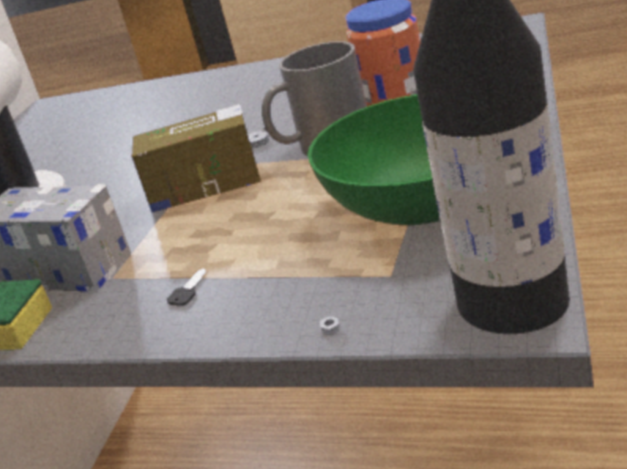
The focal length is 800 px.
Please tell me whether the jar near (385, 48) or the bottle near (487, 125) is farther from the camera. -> The jar
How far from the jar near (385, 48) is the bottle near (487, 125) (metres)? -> 0.416 m
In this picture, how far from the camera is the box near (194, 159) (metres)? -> 0.828 m
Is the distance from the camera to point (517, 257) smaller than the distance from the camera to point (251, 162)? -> Yes
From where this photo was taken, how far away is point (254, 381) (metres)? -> 0.614 m
